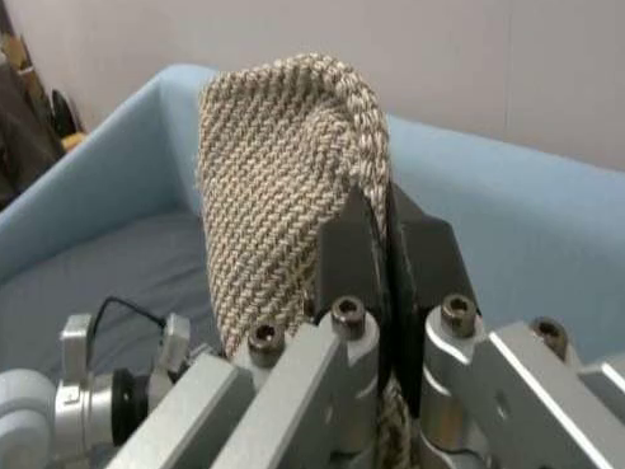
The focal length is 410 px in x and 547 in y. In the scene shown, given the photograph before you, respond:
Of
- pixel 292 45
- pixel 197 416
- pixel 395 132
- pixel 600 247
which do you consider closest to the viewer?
pixel 197 416

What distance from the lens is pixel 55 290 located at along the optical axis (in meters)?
1.19

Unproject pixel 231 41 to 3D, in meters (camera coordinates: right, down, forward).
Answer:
(-0.236, -0.429, 1.215)

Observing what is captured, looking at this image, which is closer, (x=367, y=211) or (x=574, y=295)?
(x=367, y=211)

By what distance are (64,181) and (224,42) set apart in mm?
593

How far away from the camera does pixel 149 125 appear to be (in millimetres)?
1390

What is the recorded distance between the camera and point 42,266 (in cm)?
130.5

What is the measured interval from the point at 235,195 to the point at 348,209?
0.190 ft

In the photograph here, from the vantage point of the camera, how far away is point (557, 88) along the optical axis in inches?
22.44

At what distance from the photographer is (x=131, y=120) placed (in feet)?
4.47

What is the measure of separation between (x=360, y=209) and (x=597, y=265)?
474 millimetres

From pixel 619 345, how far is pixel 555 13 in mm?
340

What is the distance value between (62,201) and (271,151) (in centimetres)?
138.1

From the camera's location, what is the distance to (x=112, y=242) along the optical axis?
1317 millimetres

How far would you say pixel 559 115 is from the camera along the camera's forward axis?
57.7 centimetres

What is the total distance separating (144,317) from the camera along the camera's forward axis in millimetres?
995

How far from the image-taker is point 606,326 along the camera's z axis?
471mm

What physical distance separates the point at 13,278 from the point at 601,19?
5.035 ft

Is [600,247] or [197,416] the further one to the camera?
[600,247]

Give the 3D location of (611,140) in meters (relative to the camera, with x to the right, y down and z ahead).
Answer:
(0.409, -0.096, 0.532)

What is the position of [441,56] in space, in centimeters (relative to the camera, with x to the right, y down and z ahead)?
(22.7, -23.5, 70.3)

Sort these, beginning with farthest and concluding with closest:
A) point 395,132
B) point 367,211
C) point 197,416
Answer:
1. point 395,132
2. point 367,211
3. point 197,416
